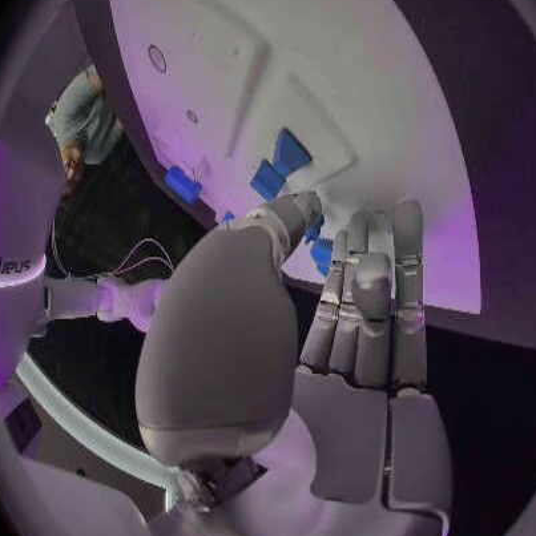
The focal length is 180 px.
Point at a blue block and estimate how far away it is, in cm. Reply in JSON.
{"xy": [289, 154], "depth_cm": 9.5}
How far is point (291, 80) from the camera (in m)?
0.07
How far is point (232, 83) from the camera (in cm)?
8.3
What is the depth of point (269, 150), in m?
0.12
